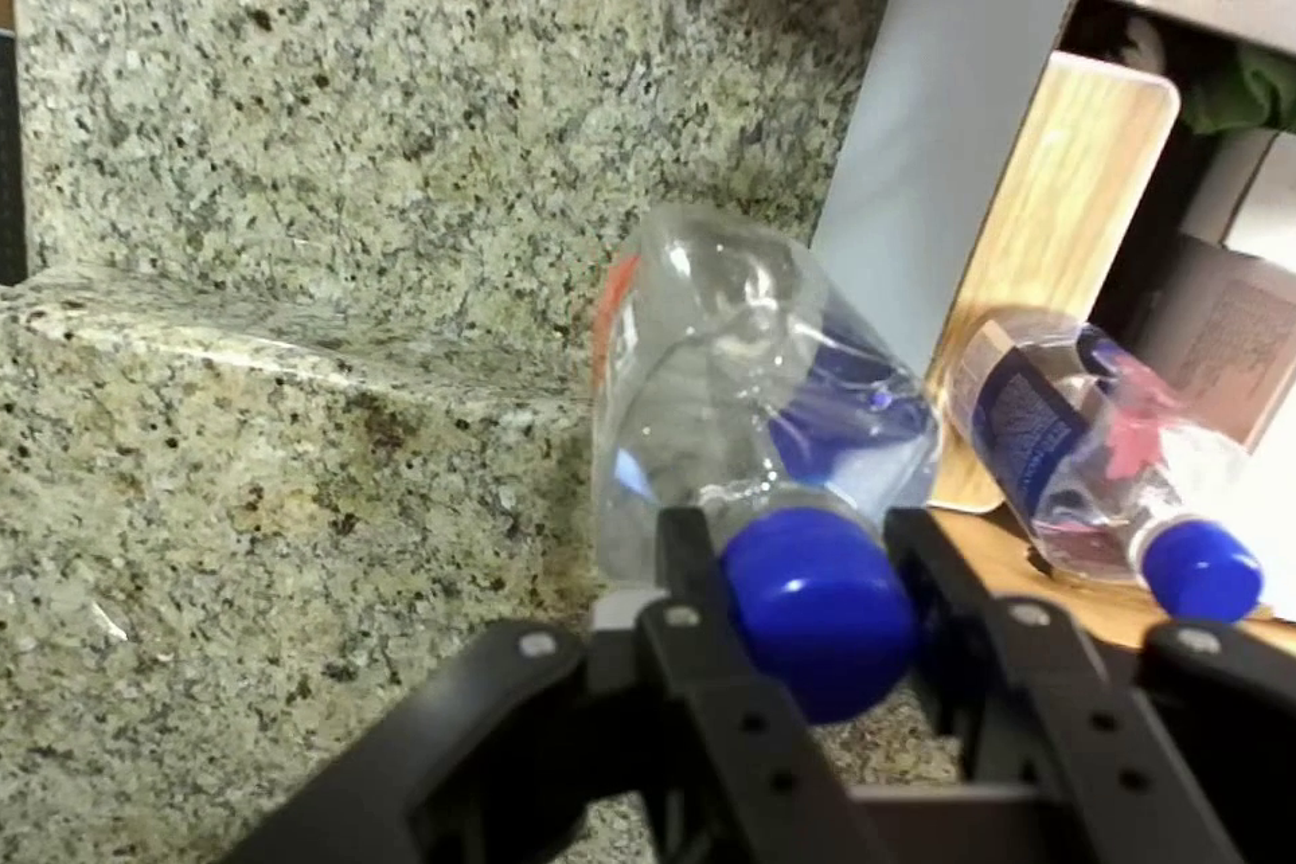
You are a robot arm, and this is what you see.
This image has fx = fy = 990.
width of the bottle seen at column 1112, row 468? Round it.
About 7 cm
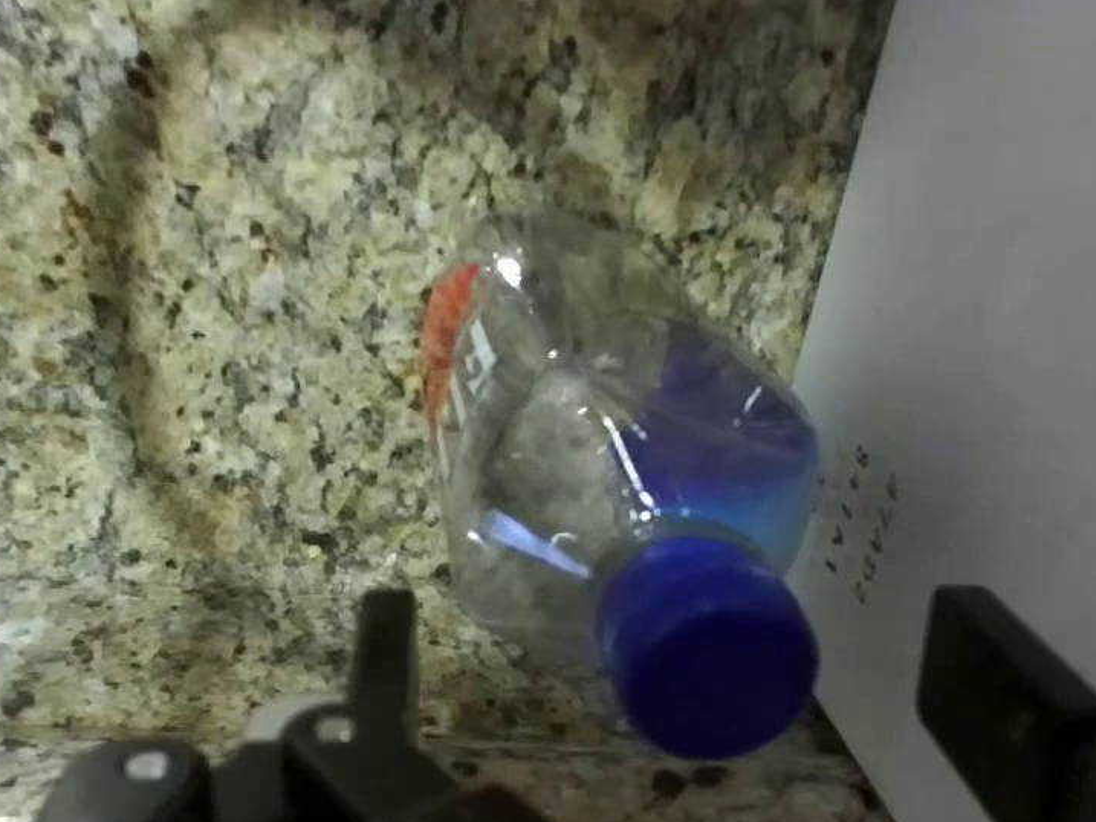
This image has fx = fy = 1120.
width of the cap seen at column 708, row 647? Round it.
About 3 cm
